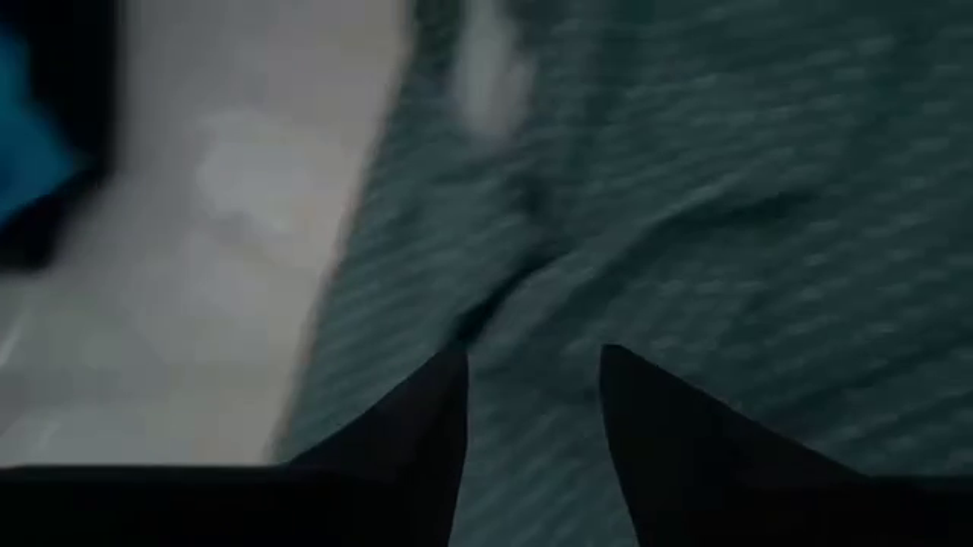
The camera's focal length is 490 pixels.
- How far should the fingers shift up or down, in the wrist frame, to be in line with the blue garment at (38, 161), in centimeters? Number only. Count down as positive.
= -1.6
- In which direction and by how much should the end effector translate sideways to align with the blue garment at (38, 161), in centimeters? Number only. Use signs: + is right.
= -28.5
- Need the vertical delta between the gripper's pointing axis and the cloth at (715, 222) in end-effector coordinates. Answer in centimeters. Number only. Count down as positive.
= -1.8
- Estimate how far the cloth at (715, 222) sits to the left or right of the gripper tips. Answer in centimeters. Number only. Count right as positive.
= +5.9
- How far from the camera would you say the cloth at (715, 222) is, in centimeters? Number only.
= 15.0
